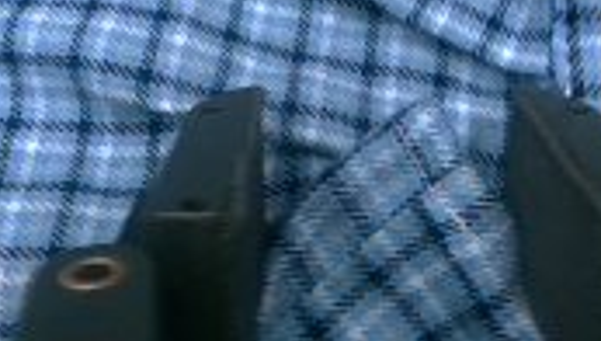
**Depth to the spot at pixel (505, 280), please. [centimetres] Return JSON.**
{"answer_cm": 10.1}

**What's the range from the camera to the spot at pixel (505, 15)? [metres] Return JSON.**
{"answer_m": 0.117}

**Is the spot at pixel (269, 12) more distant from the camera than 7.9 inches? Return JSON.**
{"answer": false}

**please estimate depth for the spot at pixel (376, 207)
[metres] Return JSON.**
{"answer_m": 0.109}

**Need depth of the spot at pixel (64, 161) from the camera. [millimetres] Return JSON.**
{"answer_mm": 112}

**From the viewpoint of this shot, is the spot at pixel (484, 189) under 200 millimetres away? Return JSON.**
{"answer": true}

